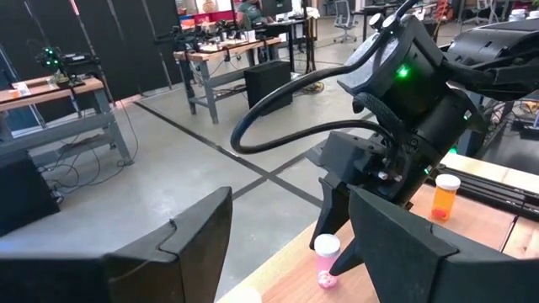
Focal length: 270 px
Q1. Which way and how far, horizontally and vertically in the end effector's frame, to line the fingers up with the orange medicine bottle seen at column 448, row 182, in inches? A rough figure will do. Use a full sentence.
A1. It's 9 in right and 4 in down in the gripper's frame.

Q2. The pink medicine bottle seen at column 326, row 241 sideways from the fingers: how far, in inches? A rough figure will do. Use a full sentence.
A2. For the fingers to line up with the pink medicine bottle seen at column 326, row 241, the hand should shift 2 in right.

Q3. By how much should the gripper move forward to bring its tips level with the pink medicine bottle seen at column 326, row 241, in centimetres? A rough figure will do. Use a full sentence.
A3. The along-axis distance from the fingertips to the pink medicine bottle seen at column 326, row 241 works out to 14 cm.

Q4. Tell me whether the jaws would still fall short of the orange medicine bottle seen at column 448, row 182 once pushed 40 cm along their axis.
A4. no

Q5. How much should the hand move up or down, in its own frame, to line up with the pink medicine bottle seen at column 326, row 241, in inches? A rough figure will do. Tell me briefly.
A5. Shift 5 in down.

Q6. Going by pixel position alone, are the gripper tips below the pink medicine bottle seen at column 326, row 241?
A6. No.

